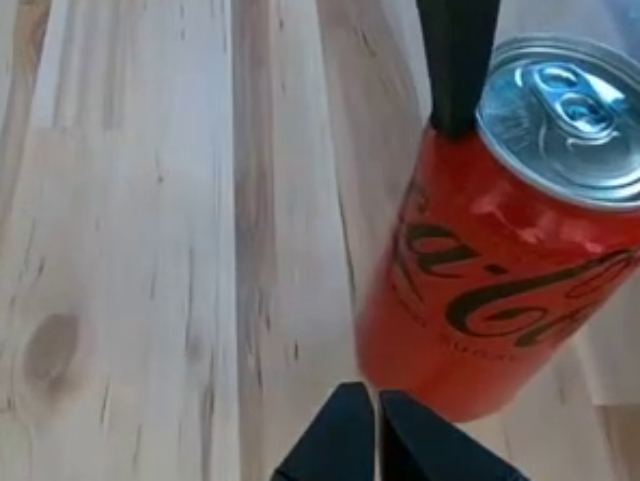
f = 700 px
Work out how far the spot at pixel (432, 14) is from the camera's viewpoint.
15.0 centimetres
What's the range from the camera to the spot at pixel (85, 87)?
32.3 centimetres
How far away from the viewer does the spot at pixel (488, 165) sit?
15.3 centimetres
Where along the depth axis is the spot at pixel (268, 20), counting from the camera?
36.3 centimetres
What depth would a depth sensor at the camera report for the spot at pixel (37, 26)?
34.3 centimetres
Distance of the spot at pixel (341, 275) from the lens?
27.8 centimetres
